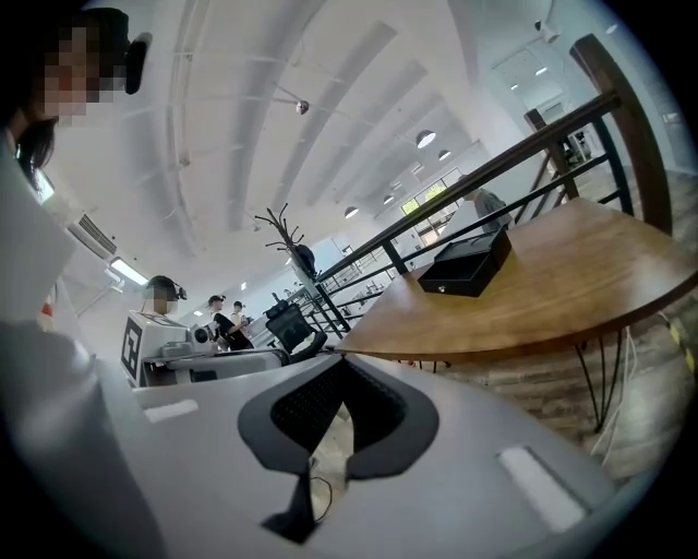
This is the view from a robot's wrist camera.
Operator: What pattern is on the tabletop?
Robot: The tabletop has a brown wood-grain pattern.
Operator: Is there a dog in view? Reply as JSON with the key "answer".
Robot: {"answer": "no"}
Operator: The spot at pixel (345, 144) and the black box located at (466, 266): which one is nearer to the camera?
Robot: Of the two, the spot at pixel (345, 144) and the black box located at (466, 266), the one nearest the camera is the black box located at (466, 266).
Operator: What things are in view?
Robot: In view are a wooden table, a black box, a railing, a coat rack, an office chair, ceiling lamps and several people.
